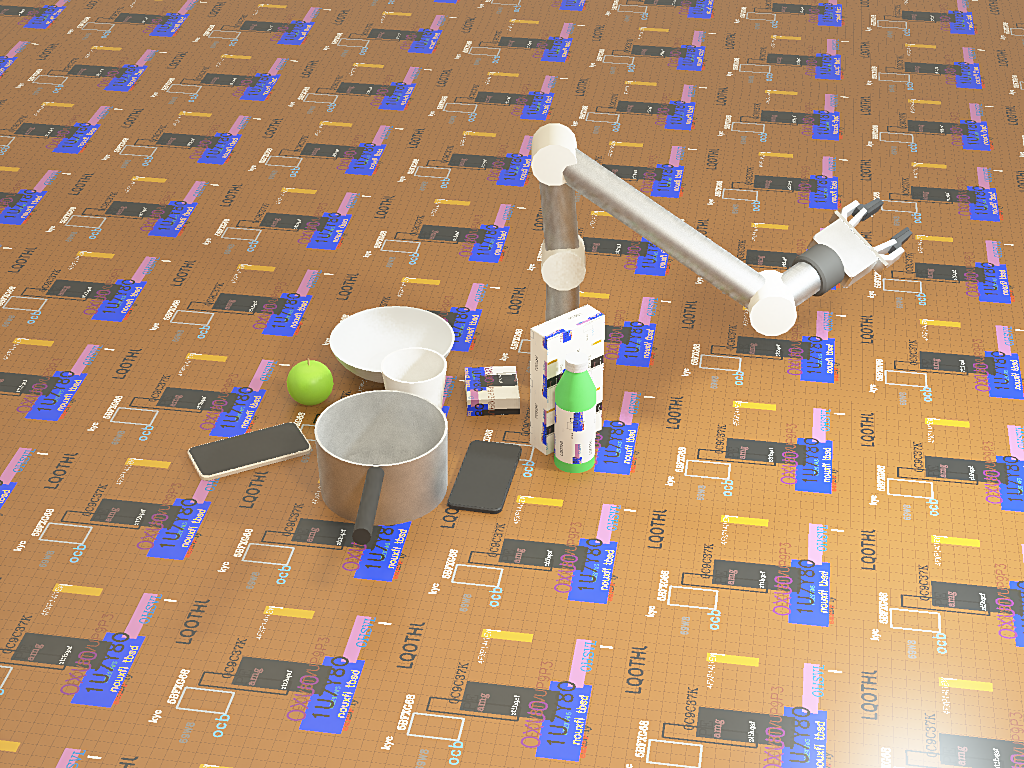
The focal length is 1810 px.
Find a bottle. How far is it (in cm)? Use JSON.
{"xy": [575, 416], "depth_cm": 234.4}
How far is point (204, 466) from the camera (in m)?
2.393
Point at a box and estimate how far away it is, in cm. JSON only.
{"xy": [551, 367], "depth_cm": 235.5}
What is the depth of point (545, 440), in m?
2.415
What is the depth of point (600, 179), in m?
2.349
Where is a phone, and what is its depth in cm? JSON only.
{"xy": [249, 451], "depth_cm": 242.1}
